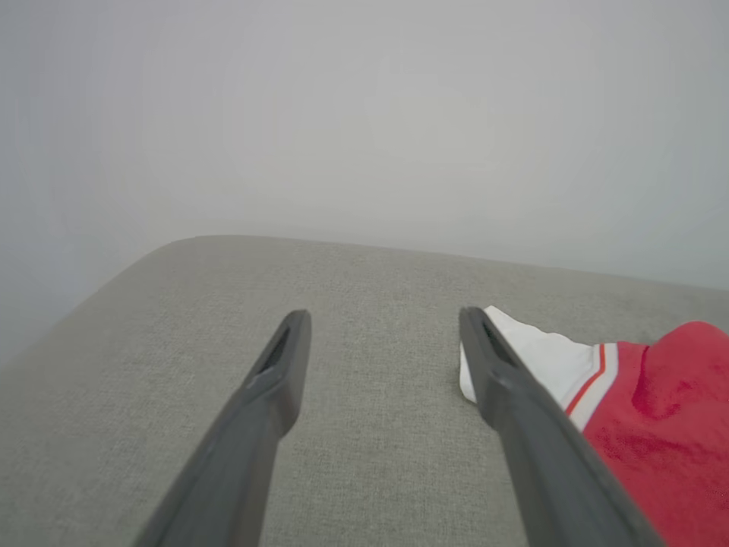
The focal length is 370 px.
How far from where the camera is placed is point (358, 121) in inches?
21.33

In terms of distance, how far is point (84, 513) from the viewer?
0.684 ft

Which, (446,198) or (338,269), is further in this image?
(446,198)

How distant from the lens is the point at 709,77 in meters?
0.473

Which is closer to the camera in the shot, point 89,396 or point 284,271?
point 89,396

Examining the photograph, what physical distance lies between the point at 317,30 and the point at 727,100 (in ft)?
1.963

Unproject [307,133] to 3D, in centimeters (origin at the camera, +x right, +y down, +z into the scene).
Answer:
(-8.4, -21.0, 55.6)

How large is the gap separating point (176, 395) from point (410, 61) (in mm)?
479

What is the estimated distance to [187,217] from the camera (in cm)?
64.5

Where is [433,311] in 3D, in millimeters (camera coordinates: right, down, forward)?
(66, 36, 357)

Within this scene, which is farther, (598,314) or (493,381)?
(598,314)

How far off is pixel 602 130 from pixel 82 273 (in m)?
0.935

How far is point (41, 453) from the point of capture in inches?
9.30

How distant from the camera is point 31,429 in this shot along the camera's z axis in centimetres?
24.9

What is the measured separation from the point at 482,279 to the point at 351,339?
0.178 meters

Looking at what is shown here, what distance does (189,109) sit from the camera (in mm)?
552

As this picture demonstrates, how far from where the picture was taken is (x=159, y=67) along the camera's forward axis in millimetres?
525

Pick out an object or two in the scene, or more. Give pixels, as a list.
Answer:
- garment (724,432)
